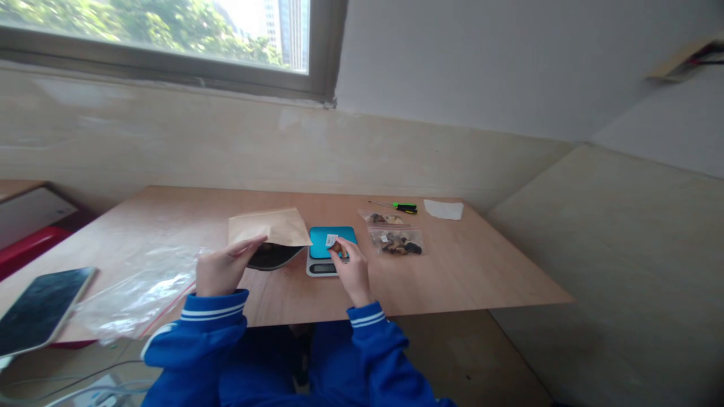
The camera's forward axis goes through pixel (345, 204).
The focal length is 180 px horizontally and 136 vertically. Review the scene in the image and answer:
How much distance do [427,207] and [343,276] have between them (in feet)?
1.783

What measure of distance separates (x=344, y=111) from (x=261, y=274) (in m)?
0.585

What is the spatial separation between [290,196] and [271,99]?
37.6 cm

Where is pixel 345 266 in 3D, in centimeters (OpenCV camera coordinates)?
(0.0, 15.6, 34.0)

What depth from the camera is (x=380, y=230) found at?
54.4cm

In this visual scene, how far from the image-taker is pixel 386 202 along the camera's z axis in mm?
718

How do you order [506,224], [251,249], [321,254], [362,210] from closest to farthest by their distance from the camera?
[251,249] < [321,254] < [362,210] < [506,224]

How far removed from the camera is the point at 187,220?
1.682 feet

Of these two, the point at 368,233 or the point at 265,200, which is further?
the point at 265,200

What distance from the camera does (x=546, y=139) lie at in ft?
2.023

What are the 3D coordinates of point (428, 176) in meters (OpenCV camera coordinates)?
(0.309, -0.140, 0.677)

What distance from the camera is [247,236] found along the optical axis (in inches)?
14.42

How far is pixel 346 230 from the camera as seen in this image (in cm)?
52.3

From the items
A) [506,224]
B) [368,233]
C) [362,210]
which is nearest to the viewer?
[368,233]

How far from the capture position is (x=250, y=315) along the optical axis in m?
0.344

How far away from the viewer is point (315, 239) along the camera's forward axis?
48.5 centimetres

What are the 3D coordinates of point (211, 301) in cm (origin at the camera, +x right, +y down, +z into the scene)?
(-17.2, 16.5, 23.2)

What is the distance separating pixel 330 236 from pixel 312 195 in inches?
10.31

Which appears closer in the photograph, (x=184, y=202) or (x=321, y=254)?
(x=321, y=254)

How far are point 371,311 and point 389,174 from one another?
532 millimetres

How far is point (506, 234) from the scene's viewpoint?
80.1 cm

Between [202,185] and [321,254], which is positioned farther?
[202,185]

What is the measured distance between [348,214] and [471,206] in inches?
24.09
